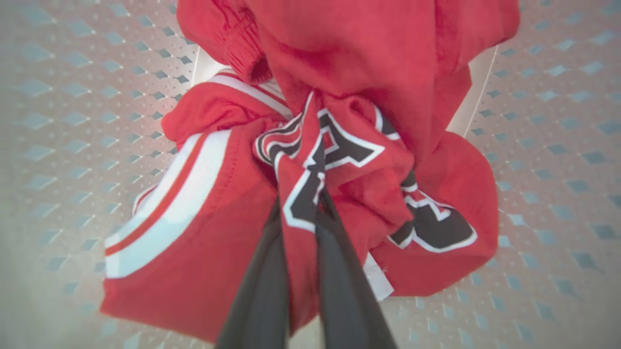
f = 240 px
What's the distance from my viewpoint to the spot at pixel (63, 83)? I need it in centimetres.

The camera depth at the spot at pixel (63, 83) is 9.4 cm.

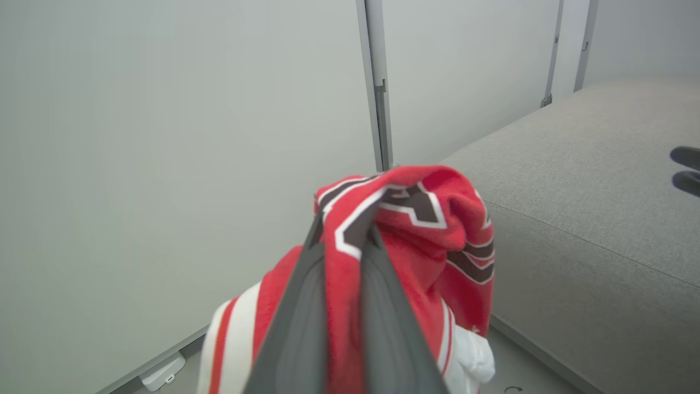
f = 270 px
What's the distance from my viewpoint to the jersey seen at (415, 219)? I need it in centimetres.

The camera depth at the jersey seen at (415, 219) is 9.0 cm.

